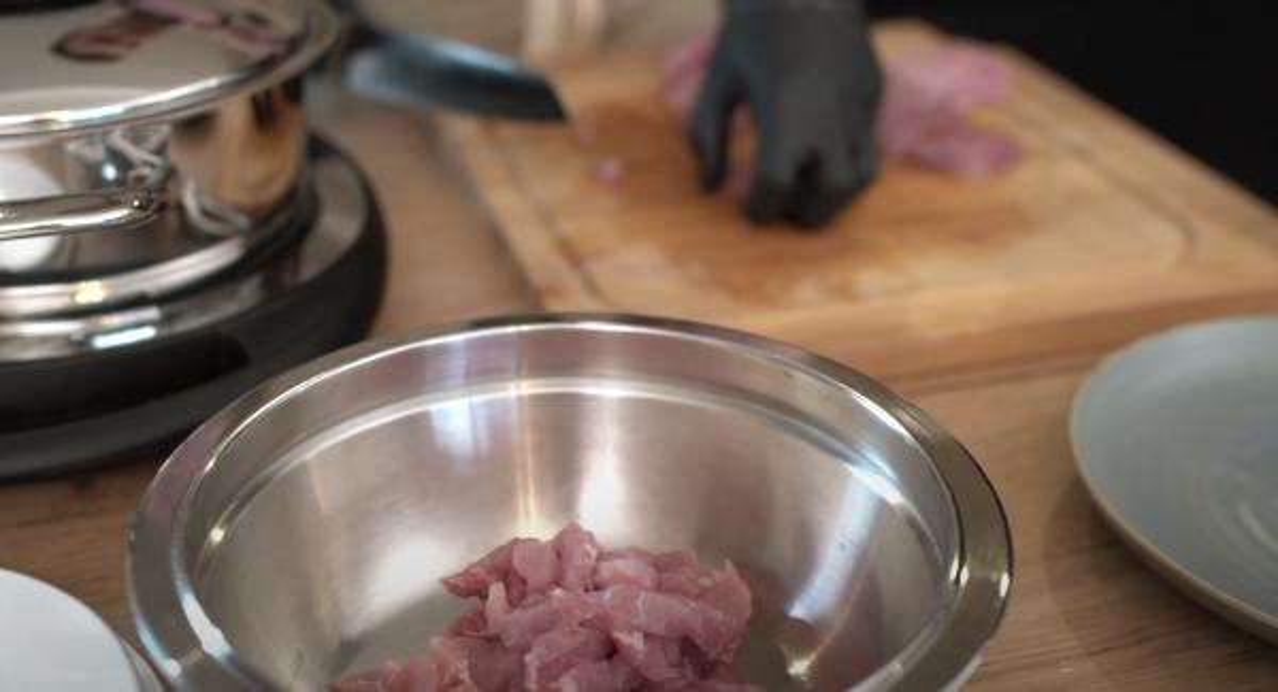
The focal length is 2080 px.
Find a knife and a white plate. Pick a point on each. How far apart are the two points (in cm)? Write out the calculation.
Knife: at (446, 75), depth: about 109.3 cm
White plate: at (1193, 458), depth: about 90.3 cm
Gap in the image plane: about 39.3 cm
Depth gap = 109.3 - 90.3 = 19.0 cm
Straight-line distance = sqrt(gap in the image plane^2 + depth gap^2) = sqrt(39.3^2 + 19.0^2) = 43.7 cm
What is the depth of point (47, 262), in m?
0.878
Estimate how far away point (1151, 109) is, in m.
1.544
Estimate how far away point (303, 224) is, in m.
0.979
